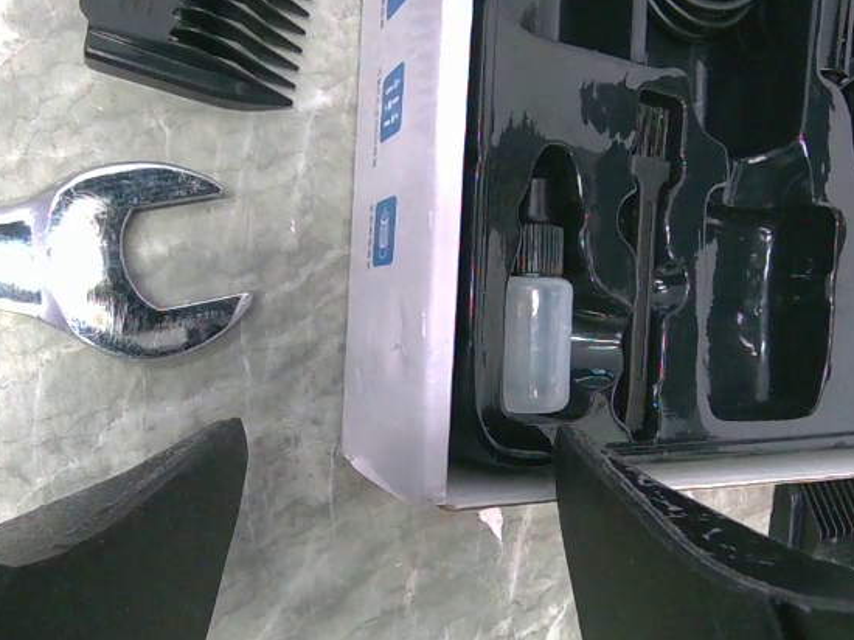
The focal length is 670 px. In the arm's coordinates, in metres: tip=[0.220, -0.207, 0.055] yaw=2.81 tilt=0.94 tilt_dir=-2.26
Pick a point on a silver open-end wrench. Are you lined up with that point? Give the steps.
Silver open-end wrench: pixel (27, 258)
Going straight down, the gripper lands at: (397, 438)
Gap right in the image ≈ -0.075 m
Gap up in the image ≈ 0.040 m
Image right, in the arm's axes = (cos(yaw), sin(yaw)) = (cos(2.81), sin(2.81)) = (-0.946, 0.326)
Image up, in the arm's axes = (-sin(yaw), cos(yaw)) = (-0.326, -0.946)
Move = gap right × image right + gap up × image up = -0.075 × (-0.946, 0.326) + 0.040 × (-0.326, -0.946) = (0.058, -0.062) m
New position = tip + move = (0.220, -0.207) + (0.058, -0.062) = (0.278, -0.269) m
Length of the move = √(0.058² + (-0.062)²) = 0.085 m
Lined up (within 0.02 m)? 0.085 ≥ 0.02, so no
